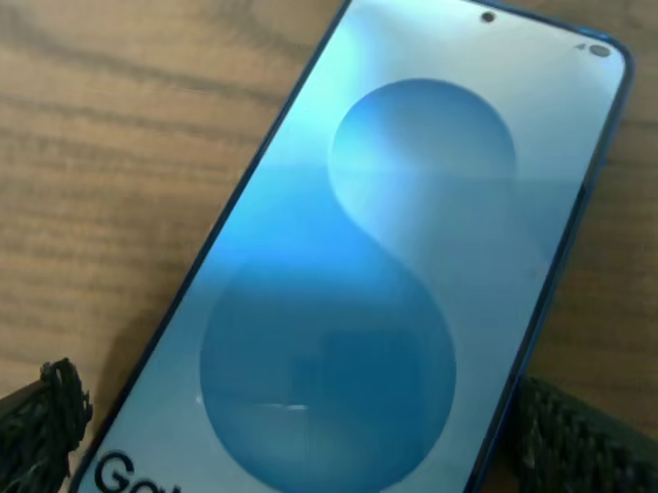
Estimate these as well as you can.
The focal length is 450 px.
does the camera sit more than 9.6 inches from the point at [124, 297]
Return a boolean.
false

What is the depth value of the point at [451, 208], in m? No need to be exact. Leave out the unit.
0.10

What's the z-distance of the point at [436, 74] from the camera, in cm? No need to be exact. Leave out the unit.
11

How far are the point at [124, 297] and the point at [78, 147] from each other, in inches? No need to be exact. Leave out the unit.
2

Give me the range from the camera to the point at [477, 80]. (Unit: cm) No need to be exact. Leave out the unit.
11

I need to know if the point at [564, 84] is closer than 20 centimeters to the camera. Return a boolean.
true

